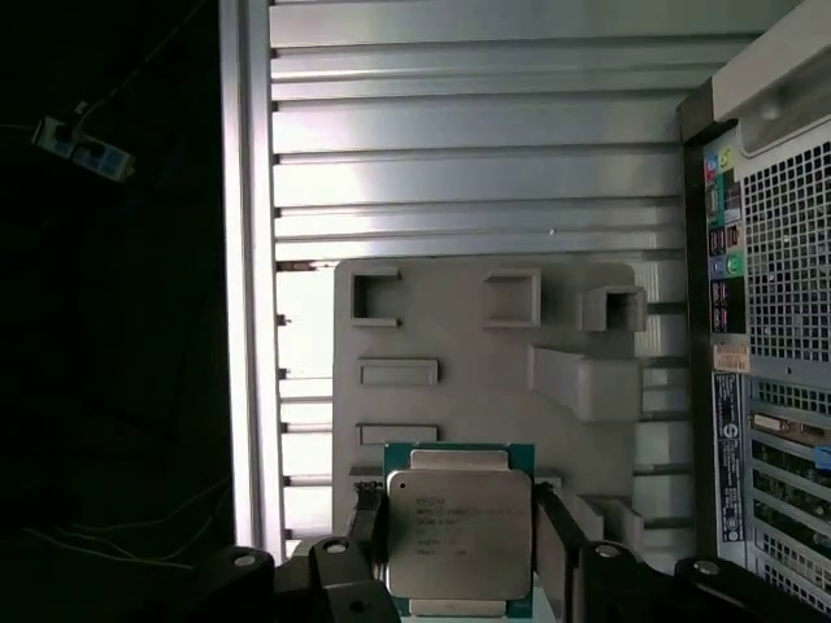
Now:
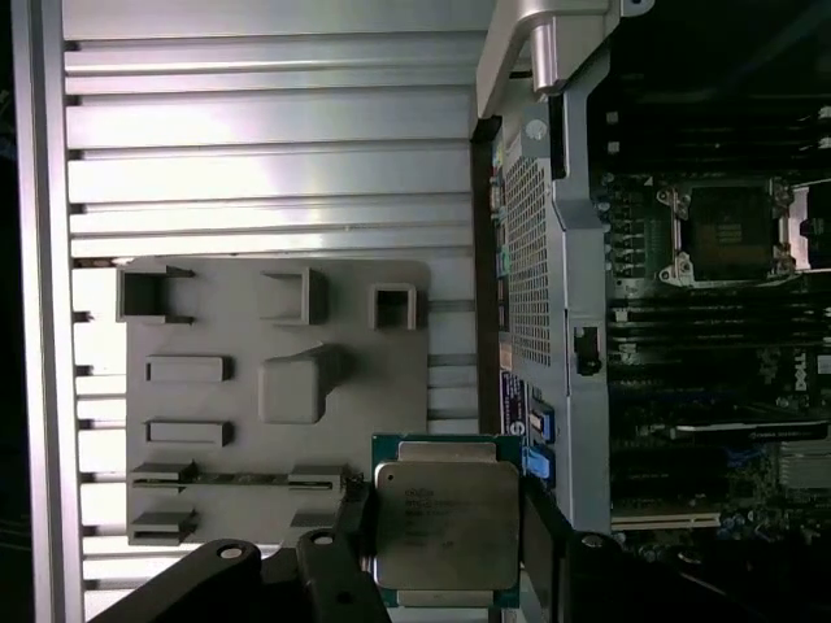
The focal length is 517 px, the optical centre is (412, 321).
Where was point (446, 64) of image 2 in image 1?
[648, 68]
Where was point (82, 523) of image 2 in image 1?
[284, 526]
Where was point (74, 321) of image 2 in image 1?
[277, 324]
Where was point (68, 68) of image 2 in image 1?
[274, 74]
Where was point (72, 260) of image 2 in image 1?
[275, 263]
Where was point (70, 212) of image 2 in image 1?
[274, 215]
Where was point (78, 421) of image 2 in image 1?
[280, 424]
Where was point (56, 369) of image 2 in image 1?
[259, 372]
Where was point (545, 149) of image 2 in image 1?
out of view
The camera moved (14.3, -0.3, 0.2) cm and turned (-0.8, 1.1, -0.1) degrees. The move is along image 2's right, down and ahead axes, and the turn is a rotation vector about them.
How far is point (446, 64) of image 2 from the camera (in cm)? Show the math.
Same point in image 1: (648, 68)
Lens distortion: small
Without the rotation = (648, 68) rotated by (0.8, -1.1, 0.1) degrees = (638, 62)
Shift in x = 638 - 446 = 192 px
Pixels from centre = 638 - 412 = 226 px
Depth = (focal length * move right - pixels from centre * move ahead) / shift = (517 * 14.3 - 226 * 0.2) / 192 = (7393.1 - 45.2) / 192 = 7347.9 / 192 = 38.3 cm
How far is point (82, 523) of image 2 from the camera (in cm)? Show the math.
Same point in image 1: (284, 526)
Lens distortion: small
Without the rotation = (284, 526) rotated by (0.8, -1.1, 0.1) degrees = (274, 518)
Shift in x = 274 - 82 = 192 px
Pixels from centre = 274 - 412 = -138 px
Depth = (focal length * move right - pixels from centre * move ahead) / shift = (517 * 14.3 - (-138) * 0.2) / 192 = (7393.1 - (-27.6)) / 192 = 7420.7 / 192 = 38.6 cm
